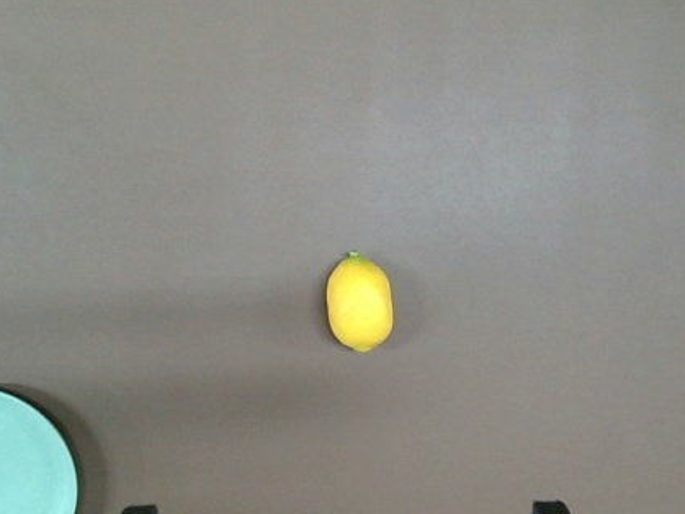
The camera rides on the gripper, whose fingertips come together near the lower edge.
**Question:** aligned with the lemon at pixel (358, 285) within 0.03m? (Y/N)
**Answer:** Y.

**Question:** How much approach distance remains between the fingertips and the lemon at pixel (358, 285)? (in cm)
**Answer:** 40.4cm.

